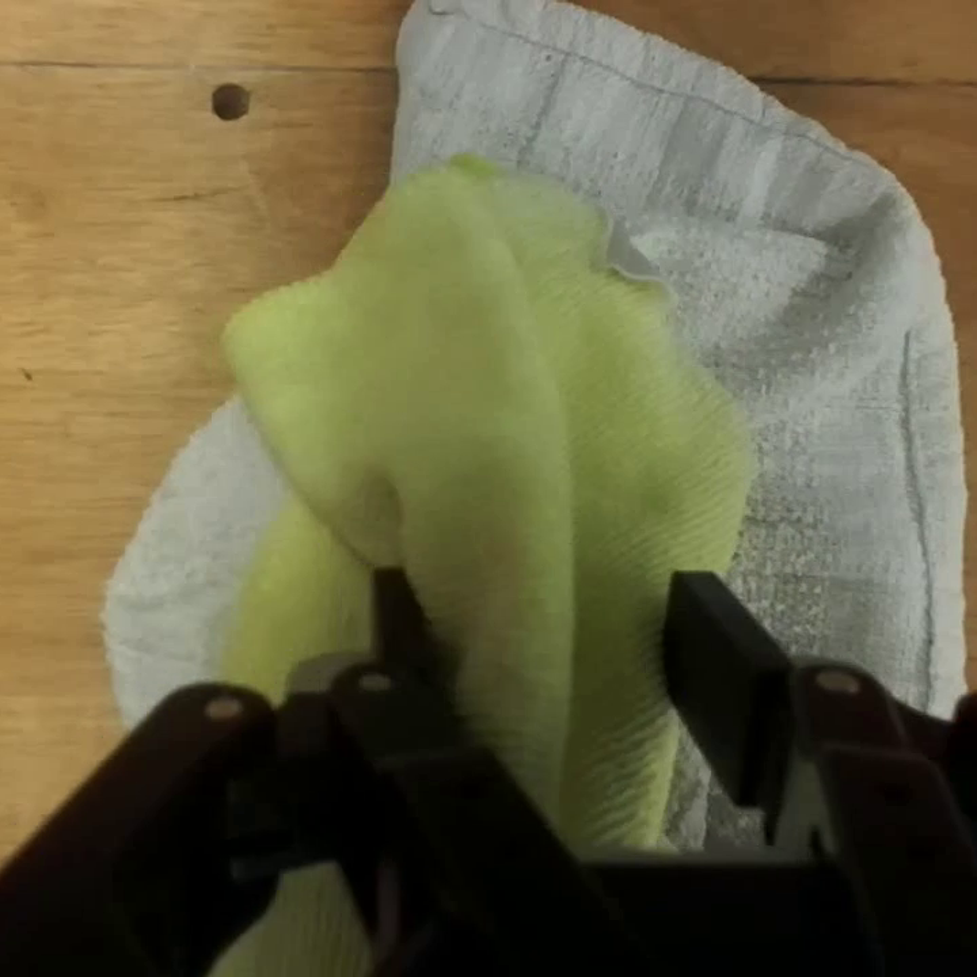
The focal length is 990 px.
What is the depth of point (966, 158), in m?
0.255
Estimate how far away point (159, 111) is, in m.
0.247
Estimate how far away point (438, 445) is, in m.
0.163
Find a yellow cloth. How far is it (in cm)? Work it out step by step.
Location: (505, 436)
Edges: (263, 434), (729, 557)
Span in the image = √((729 − 263)² + (557 − 434)²) = 482 px
Real span ≈ 8.5 cm
Distance from the camera = focal length × real span / span in the image = 990 × 8.5 / 482 = 17.5 cm
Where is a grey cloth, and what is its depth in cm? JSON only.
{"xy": [764, 219], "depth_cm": 24.6}
